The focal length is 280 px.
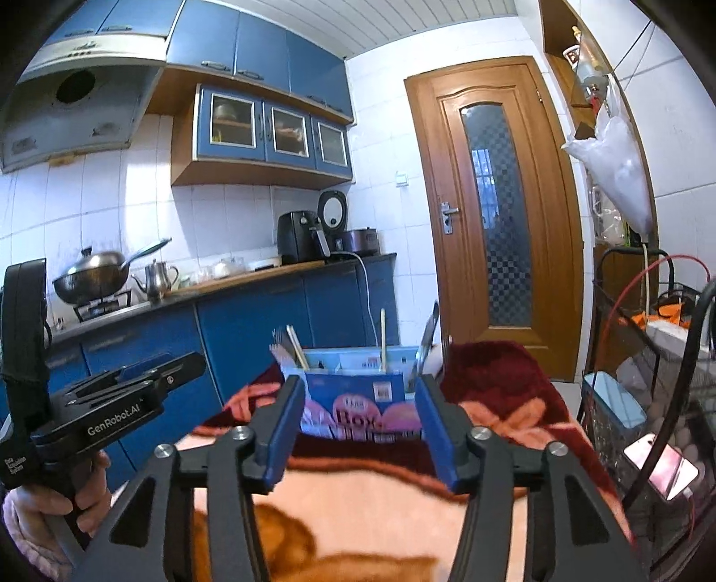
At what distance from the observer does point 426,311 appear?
1.668 m

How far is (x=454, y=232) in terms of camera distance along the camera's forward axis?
4.660ft

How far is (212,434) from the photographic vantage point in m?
0.362

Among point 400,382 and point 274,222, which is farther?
point 274,222

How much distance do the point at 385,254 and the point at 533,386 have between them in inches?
51.22

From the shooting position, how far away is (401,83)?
1.305 m

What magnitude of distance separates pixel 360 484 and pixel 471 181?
1.497m

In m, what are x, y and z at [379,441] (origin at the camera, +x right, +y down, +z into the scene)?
(0.027, 0.169, 0.328)

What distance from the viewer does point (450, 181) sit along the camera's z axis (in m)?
1.353

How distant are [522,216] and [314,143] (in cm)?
122.1

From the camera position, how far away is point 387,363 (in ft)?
1.192

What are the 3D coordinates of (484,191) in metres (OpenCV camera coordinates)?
(0.681, -0.643, 1.272)

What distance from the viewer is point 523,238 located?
4.036ft

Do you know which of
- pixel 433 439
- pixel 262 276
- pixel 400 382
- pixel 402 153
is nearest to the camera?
pixel 433 439

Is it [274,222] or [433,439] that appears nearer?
[433,439]

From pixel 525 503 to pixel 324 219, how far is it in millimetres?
1669

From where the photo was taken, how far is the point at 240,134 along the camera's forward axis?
0.976 metres

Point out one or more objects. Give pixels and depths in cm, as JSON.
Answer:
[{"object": "white wall tiles", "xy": [232, 210], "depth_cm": 130.5}]
